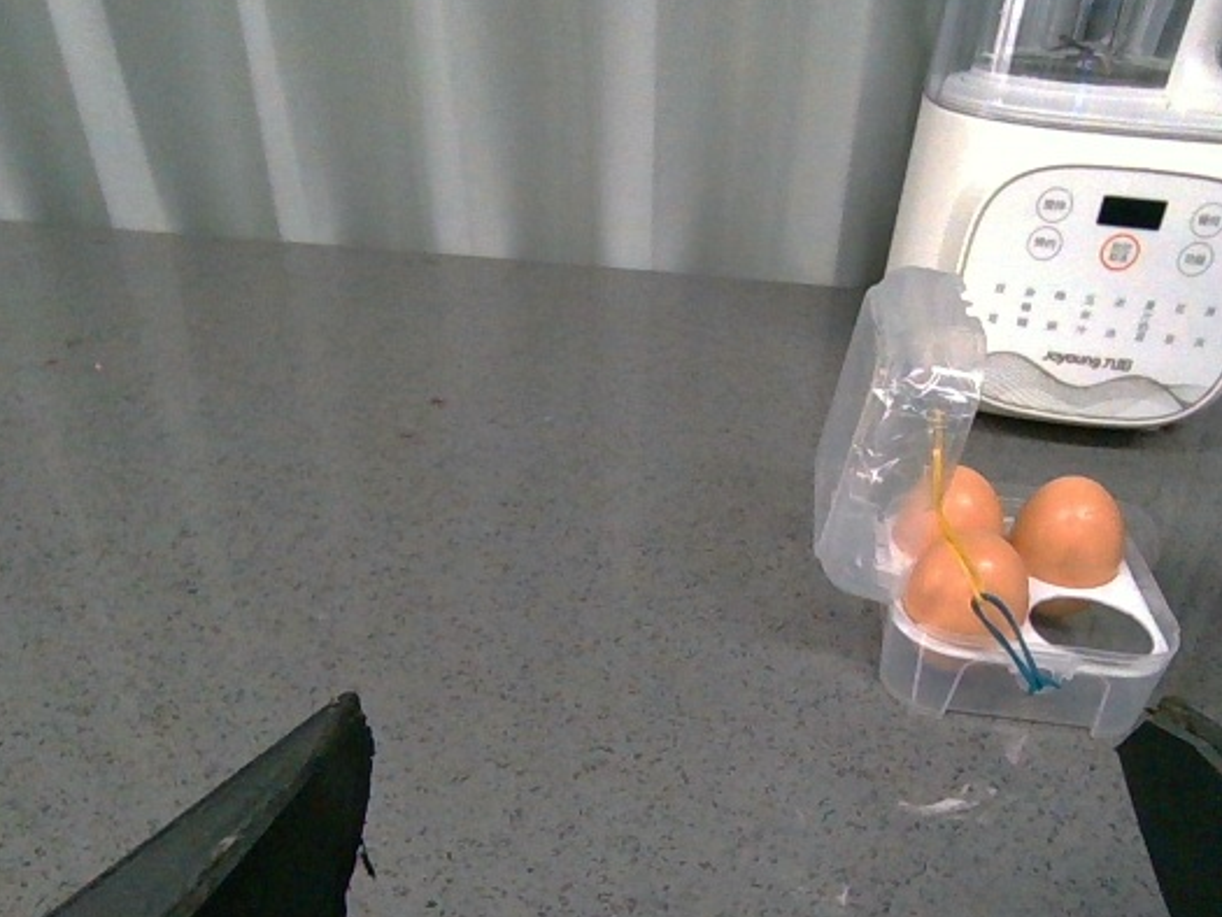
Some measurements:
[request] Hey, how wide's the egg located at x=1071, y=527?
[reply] 1.5 in.
